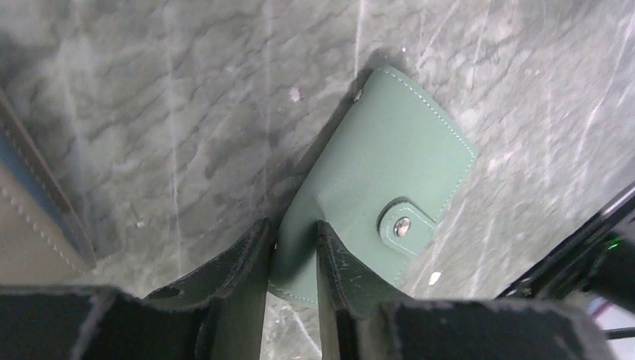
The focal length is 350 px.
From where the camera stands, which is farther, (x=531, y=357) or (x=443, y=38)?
(x=443, y=38)

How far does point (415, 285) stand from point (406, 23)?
155 millimetres

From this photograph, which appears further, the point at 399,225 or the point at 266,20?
the point at 399,225

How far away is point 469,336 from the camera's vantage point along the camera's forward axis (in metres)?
0.032

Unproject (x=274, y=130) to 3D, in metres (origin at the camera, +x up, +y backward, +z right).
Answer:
(0.019, -0.140, -0.017)

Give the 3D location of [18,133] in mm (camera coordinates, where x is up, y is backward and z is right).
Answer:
(13, -99, -86)

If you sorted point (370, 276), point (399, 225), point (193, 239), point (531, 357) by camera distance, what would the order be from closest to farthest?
point (531, 357)
point (370, 276)
point (193, 239)
point (399, 225)

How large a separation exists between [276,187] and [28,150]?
8.4 cm

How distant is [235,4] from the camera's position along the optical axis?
0.117m

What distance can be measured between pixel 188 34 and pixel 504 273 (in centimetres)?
28.3

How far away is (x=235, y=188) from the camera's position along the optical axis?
0.140 meters

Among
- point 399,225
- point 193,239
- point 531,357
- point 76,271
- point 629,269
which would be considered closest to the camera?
point 531,357

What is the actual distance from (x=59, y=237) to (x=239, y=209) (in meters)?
0.062

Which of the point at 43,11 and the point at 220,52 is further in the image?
the point at 220,52

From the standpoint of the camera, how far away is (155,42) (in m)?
0.109

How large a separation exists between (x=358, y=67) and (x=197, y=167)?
77 mm

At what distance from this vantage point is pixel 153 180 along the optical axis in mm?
123

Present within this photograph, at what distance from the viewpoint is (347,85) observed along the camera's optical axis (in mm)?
150

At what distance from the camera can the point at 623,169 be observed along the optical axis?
33.4 centimetres

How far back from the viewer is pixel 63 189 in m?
0.109

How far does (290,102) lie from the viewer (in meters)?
0.140

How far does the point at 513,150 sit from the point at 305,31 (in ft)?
0.545

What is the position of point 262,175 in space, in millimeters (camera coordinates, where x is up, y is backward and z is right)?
(2, -144, -22)
